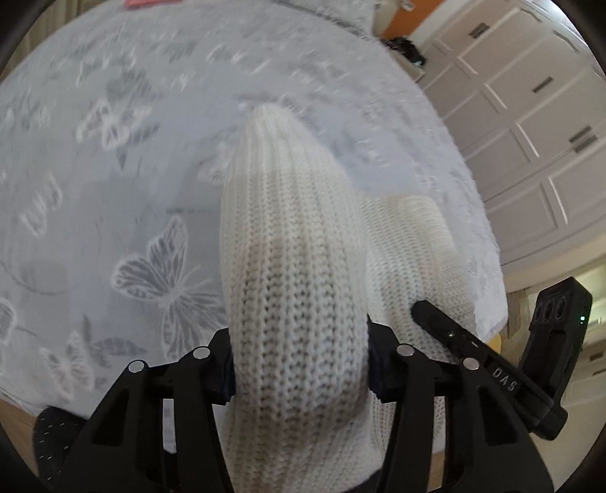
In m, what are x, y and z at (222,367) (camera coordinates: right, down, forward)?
(-0.028, 0.042, 0.071)

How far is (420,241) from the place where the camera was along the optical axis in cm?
17.1

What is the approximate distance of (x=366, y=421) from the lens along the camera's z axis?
0.258 ft

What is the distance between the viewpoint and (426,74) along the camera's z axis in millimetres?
1464

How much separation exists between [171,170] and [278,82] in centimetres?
28.9

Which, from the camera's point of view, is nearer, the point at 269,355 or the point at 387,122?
the point at 269,355

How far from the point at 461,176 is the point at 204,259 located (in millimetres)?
796

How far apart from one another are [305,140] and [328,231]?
7.4 cm

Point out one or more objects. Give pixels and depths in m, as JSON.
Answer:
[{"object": "grey butterfly bed cover", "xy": [124, 159], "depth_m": 0.204}]

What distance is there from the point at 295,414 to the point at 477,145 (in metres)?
1.805

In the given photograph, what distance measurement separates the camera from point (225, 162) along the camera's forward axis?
26.2 centimetres

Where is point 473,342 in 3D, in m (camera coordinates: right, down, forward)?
(0.099, 0.055, 0.099)

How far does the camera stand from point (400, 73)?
852 mm

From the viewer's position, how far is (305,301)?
0.080 meters

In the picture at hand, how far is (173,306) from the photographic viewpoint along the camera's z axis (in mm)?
187

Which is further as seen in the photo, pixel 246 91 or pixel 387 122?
pixel 387 122

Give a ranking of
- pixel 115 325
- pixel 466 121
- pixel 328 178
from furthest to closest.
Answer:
1. pixel 466 121
2. pixel 115 325
3. pixel 328 178

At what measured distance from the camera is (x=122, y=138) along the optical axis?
208mm
